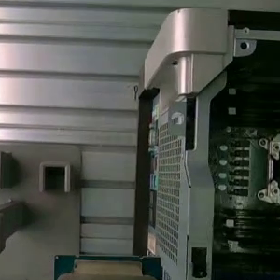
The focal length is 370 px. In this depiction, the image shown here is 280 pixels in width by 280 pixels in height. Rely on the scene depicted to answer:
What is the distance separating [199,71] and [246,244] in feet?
0.73

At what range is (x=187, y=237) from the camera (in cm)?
24.6

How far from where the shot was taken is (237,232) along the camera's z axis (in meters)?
0.40

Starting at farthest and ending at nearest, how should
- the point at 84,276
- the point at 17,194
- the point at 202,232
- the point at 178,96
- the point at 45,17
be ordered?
the point at 45,17 → the point at 17,194 → the point at 178,96 → the point at 202,232 → the point at 84,276

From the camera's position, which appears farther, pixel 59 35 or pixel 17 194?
pixel 59 35

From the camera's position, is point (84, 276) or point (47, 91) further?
point (47, 91)

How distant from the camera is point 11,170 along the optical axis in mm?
388

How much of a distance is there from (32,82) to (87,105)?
67 mm

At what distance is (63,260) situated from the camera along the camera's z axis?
150 mm

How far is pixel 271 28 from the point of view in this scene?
26.7 cm

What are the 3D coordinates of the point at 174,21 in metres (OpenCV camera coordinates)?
(0.022, -0.081, 0.263)

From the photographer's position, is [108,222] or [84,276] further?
[108,222]

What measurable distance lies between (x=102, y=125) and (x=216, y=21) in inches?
7.52

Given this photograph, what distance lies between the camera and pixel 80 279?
0.484 ft

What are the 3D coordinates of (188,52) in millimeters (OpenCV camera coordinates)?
(31, -58, 257)

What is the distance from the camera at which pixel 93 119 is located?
0.41 meters

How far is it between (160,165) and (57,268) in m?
0.21

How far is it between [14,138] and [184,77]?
220 millimetres

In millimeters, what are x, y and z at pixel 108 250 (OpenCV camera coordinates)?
(-34, 122, 402)

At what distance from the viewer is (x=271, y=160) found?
16.23 inches

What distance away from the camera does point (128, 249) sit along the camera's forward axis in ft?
1.33

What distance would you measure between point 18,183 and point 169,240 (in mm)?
182

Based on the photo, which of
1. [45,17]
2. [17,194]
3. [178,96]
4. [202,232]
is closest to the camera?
[202,232]
